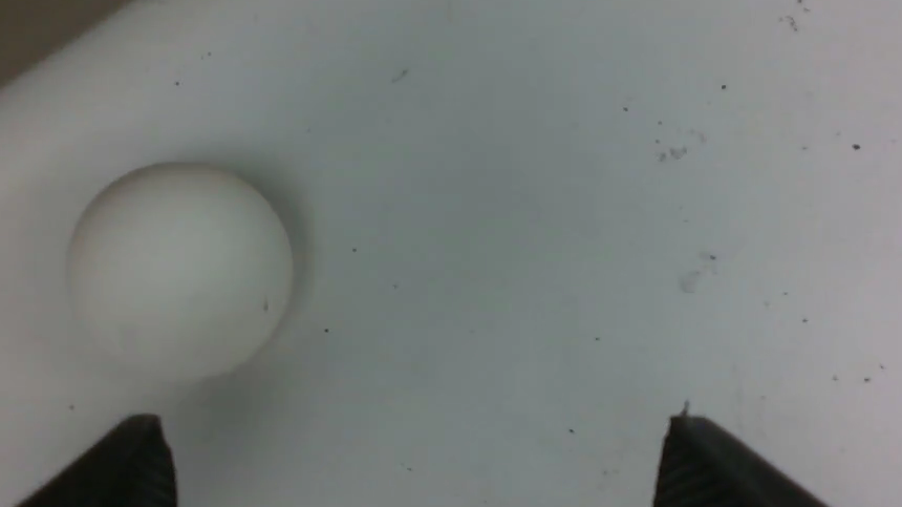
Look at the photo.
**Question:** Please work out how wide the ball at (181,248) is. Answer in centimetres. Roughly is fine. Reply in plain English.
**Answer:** A grasp on the ball at (181,248) requires a jaw opening of about 4 cm.

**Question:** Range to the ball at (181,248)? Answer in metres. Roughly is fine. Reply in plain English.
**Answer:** The ball at (181,248) is at a depth of 0.15 m.

